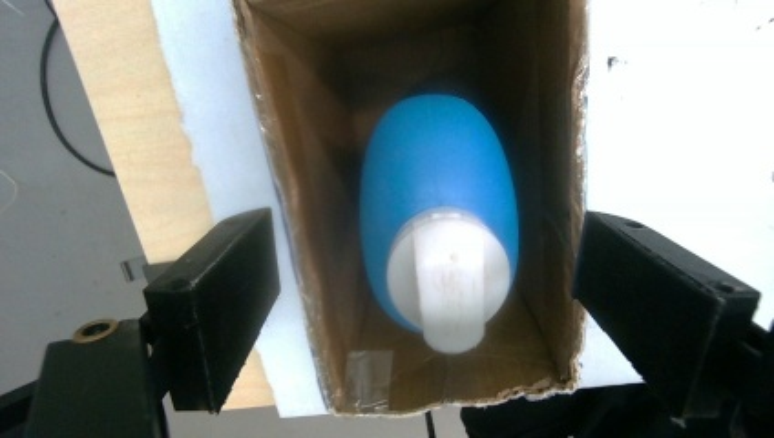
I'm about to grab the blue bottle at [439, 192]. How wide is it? 52 mm
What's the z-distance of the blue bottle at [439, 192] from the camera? 118 mm
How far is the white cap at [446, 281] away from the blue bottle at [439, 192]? 31 mm
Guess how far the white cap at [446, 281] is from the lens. 99 mm
